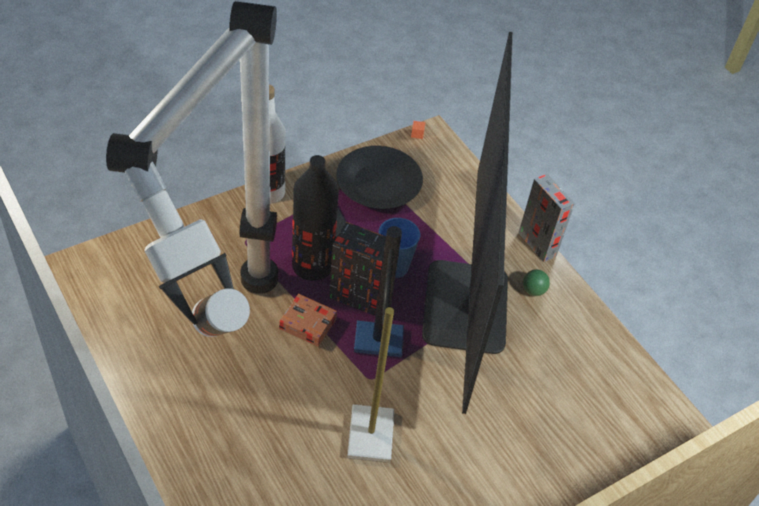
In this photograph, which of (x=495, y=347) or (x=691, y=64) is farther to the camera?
(x=691, y=64)

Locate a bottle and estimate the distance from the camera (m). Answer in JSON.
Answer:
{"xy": [314, 221], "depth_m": 1.924}

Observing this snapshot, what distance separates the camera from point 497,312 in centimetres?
204.1

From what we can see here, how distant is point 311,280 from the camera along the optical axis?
206.6cm

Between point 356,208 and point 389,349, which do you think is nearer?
point 389,349

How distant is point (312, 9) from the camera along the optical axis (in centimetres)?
375.4

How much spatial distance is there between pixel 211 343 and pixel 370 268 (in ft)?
1.14

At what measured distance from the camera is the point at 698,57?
3758 mm

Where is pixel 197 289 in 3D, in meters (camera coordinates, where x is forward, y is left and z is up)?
(2.029, 0.373, -0.075)

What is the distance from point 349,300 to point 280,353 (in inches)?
7.14

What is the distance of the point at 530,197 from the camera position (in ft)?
6.89

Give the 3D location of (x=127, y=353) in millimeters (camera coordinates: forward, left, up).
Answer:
(1919, 488, -194)

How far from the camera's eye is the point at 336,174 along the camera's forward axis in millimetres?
2236

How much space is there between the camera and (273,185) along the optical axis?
2.15m

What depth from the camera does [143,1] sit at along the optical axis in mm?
3701

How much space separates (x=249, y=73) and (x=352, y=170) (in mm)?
699

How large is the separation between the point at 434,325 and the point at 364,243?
237 millimetres

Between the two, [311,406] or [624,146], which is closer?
[311,406]
